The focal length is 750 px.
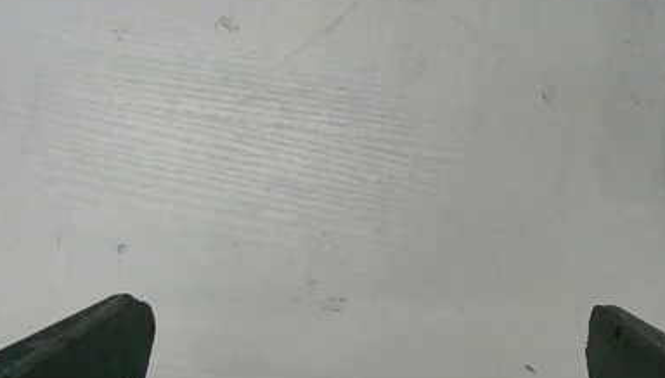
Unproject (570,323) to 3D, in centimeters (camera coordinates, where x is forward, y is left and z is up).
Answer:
(31.2, -10.2, -5.8)

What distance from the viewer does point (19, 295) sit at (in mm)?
296

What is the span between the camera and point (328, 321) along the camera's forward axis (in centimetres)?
30.4

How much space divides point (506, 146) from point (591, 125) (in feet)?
0.130

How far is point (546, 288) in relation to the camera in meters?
0.312

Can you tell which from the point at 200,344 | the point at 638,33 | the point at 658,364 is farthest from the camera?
the point at 638,33

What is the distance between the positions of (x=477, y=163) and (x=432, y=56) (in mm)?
49

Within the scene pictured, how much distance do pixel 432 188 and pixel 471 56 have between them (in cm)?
5.9

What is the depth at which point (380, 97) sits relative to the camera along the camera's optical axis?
0.313 metres

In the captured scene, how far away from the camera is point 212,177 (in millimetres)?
305

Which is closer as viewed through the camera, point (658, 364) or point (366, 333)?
point (658, 364)

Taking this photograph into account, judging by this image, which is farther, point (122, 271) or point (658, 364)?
point (122, 271)

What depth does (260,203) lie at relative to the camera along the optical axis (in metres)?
0.306

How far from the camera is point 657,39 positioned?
325 millimetres

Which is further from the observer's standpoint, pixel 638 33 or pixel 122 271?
pixel 638 33

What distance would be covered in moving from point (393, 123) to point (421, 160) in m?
0.019

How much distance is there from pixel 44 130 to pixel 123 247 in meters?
0.054

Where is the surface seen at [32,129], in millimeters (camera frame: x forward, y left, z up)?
(301, 116, 23)

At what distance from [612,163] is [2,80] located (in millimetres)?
251

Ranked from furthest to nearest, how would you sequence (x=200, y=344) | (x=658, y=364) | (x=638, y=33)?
(x=638, y=33) → (x=200, y=344) → (x=658, y=364)

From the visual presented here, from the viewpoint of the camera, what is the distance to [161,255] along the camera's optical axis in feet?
0.989

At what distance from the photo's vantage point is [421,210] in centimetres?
31.1

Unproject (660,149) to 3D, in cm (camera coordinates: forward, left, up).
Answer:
(32.1, -14.5, 1.7)
